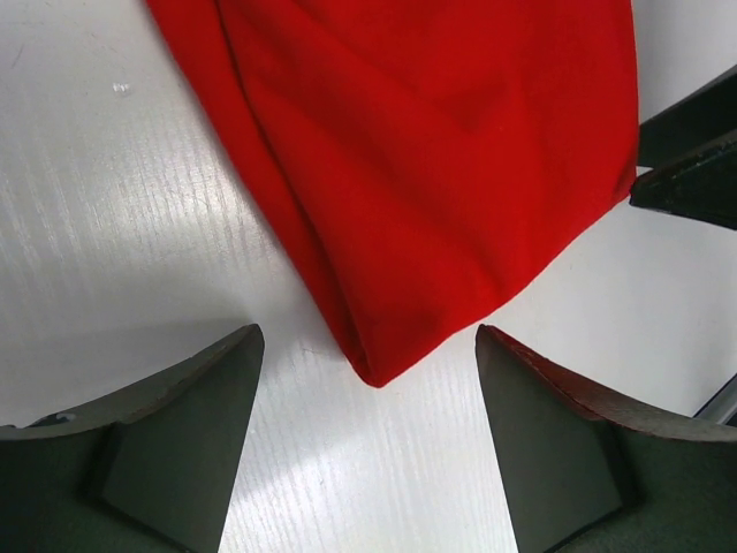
Compute the depth of pixel (628, 134) in camera coordinates.
(A) 62 in
(B) 17 in
(C) 32 in
(D) 9 in
Answer: (D) 9 in
Compute the depth of pixel (134, 454) in camera coordinates.
(A) 4 in
(B) 6 in
(C) 3 in
Answer: (C) 3 in
Compute the depth of pixel (180, 431) in camera coordinates.
(A) 8 in
(B) 4 in
Answer: (B) 4 in
Compute the depth of pixel (252, 283) in camera coordinates.
(A) 6 in
(B) 12 in
(C) 25 in
Answer: (A) 6 in
Compute the depth of pixel (248, 376) in camera coordinates.
(A) 5 in
(B) 9 in
(C) 3 in
(D) 2 in
Answer: (A) 5 in
Compute the depth of pixel (714, 523) in camera coordinates.
(A) 2 in
(B) 4 in
Answer: (A) 2 in
